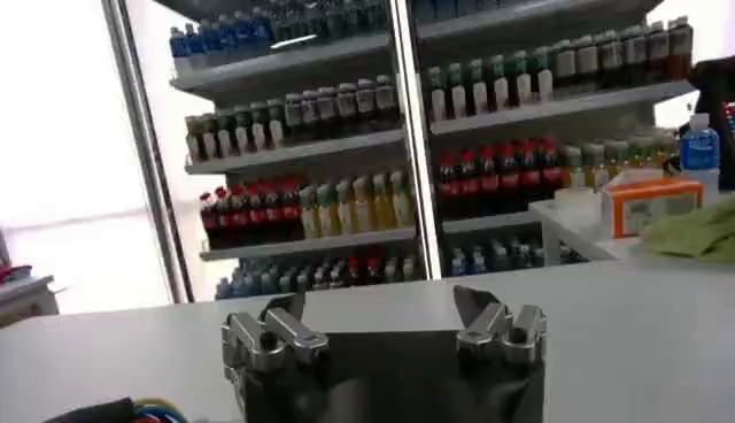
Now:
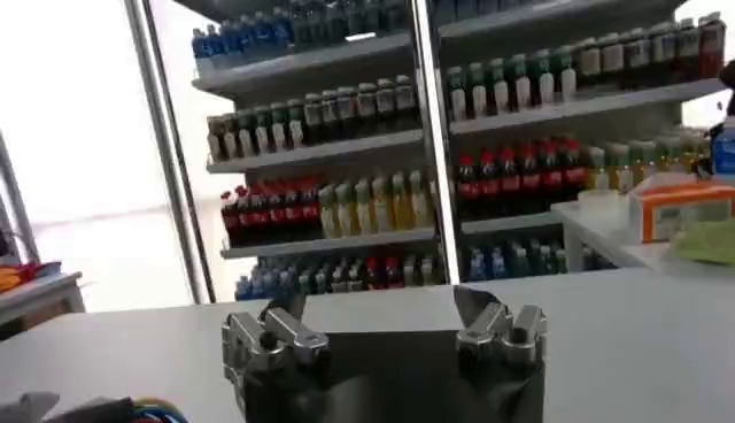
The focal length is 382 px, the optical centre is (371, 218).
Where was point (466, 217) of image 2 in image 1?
[447, 217]
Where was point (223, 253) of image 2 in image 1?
[202, 255]
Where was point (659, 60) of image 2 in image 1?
[632, 62]
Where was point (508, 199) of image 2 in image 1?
[487, 198]
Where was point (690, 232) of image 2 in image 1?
[658, 226]
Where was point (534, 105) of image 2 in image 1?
[512, 105]
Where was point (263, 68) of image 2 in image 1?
[242, 67]
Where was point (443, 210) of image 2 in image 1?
[424, 210]
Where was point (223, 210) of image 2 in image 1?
[202, 212]
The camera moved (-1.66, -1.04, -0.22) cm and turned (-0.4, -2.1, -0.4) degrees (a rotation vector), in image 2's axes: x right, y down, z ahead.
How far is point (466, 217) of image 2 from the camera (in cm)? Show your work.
In image 1: (447, 217)
Lens distortion: small
Without the rotation = (447, 217) rotated by (0.4, 2.1, 0.4) degrees = (462, 215)
Disparity in x = 462 − 466 = -4 px, too small to triangulate
Depth ≈ 137.5 cm
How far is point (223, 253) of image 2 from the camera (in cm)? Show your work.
In image 1: (202, 255)
Lens distortion: small
Without the rotation = (202, 255) rotated by (0.4, 2.1, 0.4) degrees = (218, 251)
Disparity in x = 218 − 223 = -5 px, too small to triangulate
Depth ≈ 159.3 cm
